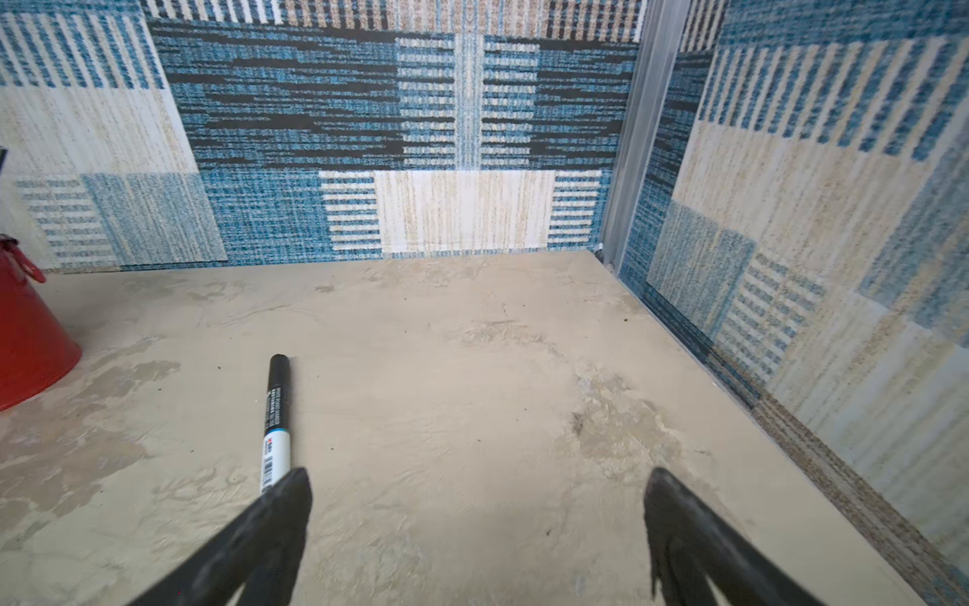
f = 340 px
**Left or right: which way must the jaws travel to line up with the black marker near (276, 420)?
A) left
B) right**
A

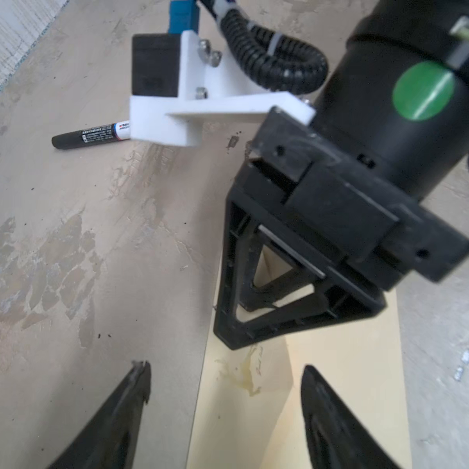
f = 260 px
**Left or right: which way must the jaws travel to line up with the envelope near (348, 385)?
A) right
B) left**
A

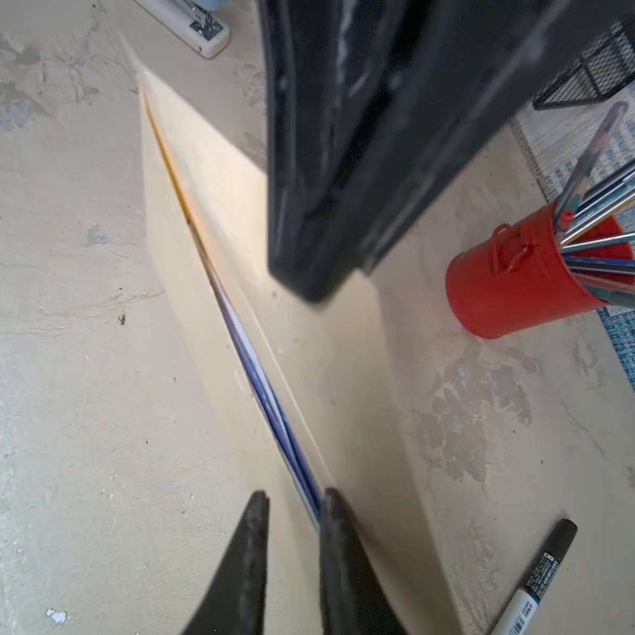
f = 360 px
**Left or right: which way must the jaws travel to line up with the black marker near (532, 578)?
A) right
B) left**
A

